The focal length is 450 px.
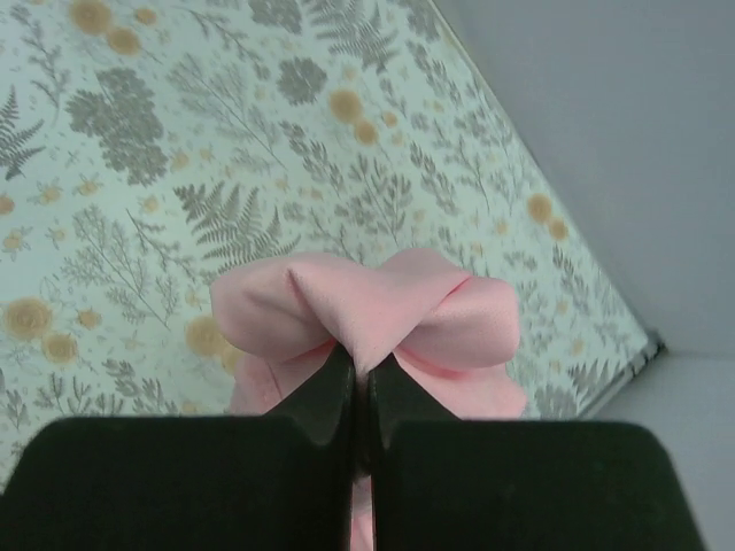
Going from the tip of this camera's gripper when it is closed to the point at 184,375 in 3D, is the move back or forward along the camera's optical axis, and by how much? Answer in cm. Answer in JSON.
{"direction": "forward", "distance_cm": 32.6}

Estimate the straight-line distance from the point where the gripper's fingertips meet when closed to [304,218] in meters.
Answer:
0.391

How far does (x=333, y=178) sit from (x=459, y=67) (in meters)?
0.238

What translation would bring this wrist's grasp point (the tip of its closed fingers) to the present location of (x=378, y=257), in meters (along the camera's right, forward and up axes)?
(0.014, 0.394, 0.047)

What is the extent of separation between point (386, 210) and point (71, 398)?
392mm

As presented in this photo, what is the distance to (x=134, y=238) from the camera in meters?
0.473

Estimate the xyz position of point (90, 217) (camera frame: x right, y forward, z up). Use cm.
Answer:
(-28.7, 46.3, 6.5)

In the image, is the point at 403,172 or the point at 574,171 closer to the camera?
the point at 403,172

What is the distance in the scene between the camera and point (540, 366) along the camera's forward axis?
1.941 ft

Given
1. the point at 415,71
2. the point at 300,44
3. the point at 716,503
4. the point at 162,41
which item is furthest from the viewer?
the point at 415,71

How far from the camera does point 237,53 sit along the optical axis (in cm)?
51.7

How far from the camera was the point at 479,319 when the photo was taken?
0.136 meters

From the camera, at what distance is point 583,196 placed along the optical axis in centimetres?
61.1

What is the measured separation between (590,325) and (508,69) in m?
0.361

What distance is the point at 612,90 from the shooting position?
19.33 inches

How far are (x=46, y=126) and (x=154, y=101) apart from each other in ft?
0.356

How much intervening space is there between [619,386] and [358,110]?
52.2 centimetres

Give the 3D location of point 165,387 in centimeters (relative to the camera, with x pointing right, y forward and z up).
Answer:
(-21.1, 47.0, -11.2)

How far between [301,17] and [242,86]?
0.385ft

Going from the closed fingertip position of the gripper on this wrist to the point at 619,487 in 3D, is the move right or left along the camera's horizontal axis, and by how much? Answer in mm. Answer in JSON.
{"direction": "right", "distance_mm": 19}

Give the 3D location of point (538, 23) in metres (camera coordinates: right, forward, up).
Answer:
(0.197, 0.516, 0.297)

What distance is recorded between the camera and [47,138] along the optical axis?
1.502 ft

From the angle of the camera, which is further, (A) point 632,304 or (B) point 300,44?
(A) point 632,304

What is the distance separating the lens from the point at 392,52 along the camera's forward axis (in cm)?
57.1

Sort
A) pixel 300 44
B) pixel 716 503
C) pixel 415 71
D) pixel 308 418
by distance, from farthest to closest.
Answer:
pixel 415 71
pixel 300 44
pixel 716 503
pixel 308 418

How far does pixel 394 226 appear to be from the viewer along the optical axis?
552 mm

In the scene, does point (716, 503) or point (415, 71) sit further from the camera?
point (415, 71)
